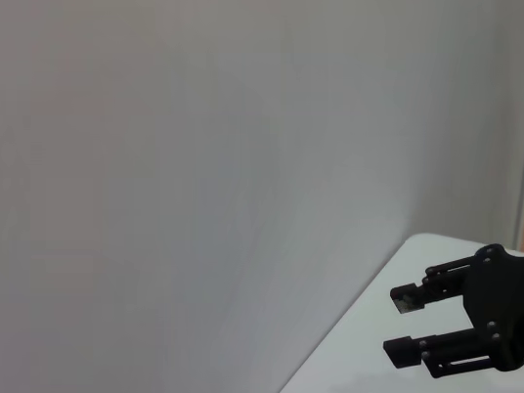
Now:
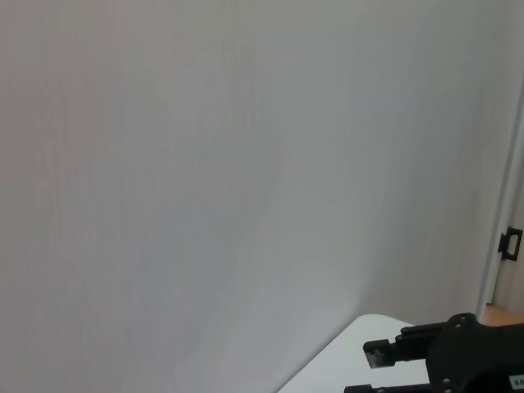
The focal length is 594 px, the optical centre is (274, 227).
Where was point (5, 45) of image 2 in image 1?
[86, 34]
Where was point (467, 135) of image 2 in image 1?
[499, 42]
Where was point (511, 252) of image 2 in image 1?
out of view
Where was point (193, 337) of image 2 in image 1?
[267, 276]
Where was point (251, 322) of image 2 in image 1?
[315, 256]
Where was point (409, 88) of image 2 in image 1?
[440, 4]
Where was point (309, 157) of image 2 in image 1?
[353, 92]
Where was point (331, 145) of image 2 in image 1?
[372, 75]
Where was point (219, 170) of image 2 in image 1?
[275, 118]
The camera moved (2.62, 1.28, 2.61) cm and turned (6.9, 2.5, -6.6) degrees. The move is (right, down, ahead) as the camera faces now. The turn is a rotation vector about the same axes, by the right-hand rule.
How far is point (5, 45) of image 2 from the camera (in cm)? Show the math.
In image 1: (86, 34)
Lens distortion: small
With the camera's turn undone = (86, 34) rotated by (-6.9, -2.5, 6.6) degrees = (83, 87)
Shift in x = 83 − 5 = 78 px
Pixels from centre = 83 − 274 = -191 px
Depth = (focal length × move right − pixels from centre × move ahead) / shift = (594 × 2.62 − (-191) × 2.61) / 78 = (1556.28 − (-498.51)) / 78 = 2054.79 / 78 = 26.3 cm
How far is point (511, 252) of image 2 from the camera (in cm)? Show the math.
In image 1: out of view, so can't triangulate
Depth by eye ≈ 202.3 cm
